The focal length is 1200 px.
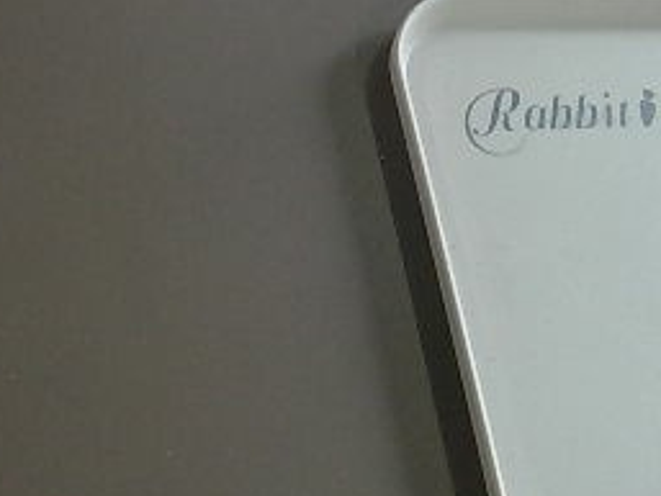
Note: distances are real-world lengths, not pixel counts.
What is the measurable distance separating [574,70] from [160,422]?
0.718ft

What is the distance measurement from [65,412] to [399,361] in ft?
0.368

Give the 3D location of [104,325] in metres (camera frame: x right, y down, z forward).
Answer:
(-0.071, 0.024, 0.371)

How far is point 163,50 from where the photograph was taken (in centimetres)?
41.4

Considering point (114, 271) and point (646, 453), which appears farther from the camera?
point (646, 453)

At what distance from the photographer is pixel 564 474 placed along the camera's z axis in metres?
0.405

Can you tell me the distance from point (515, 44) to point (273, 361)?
0.167 m

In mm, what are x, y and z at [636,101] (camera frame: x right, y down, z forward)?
(120, -58, 476)

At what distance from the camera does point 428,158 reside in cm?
43.3

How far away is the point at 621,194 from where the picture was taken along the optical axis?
45.7 centimetres

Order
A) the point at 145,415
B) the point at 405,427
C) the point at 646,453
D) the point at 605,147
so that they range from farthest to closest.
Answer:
1. the point at 605,147
2. the point at 646,453
3. the point at 405,427
4. the point at 145,415

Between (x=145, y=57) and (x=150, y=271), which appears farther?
(x=145, y=57)

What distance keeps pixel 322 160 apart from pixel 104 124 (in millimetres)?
77

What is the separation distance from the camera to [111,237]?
38.3 centimetres

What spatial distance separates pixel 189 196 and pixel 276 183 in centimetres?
3.2

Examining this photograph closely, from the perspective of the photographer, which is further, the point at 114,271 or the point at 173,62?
the point at 173,62

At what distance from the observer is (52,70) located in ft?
1.303

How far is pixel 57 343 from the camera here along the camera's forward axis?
36.4cm

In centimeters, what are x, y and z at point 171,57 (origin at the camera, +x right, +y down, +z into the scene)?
(-5.5, -6.6, 41.4)

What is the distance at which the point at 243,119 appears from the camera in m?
0.415

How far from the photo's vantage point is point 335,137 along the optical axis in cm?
42.4

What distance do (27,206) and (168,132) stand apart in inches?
2.19

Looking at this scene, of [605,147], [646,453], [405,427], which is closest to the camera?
[405,427]
